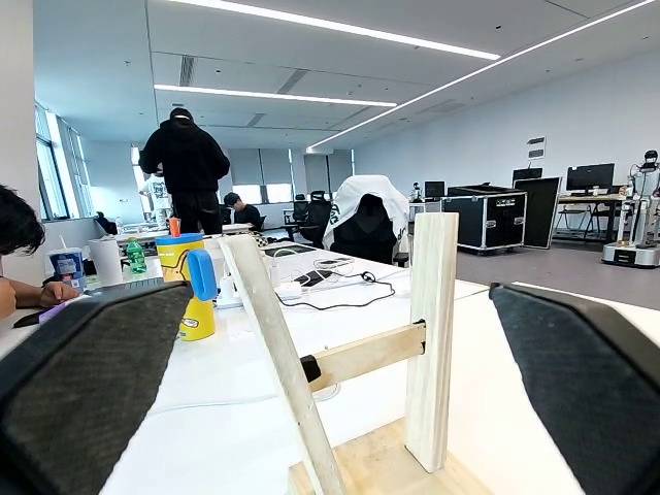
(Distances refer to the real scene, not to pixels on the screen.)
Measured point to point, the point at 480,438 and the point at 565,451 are 30.9 cm apart.
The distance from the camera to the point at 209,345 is 59.1 cm.
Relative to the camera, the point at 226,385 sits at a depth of 45.5 cm.
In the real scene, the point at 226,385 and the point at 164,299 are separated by 42.8 cm, point to point.
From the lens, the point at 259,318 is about 19.5 cm away.
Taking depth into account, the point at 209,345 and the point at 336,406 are 31.6 cm apart.
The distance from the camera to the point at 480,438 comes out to 32.2 cm.
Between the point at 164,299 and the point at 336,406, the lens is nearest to the point at 164,299.
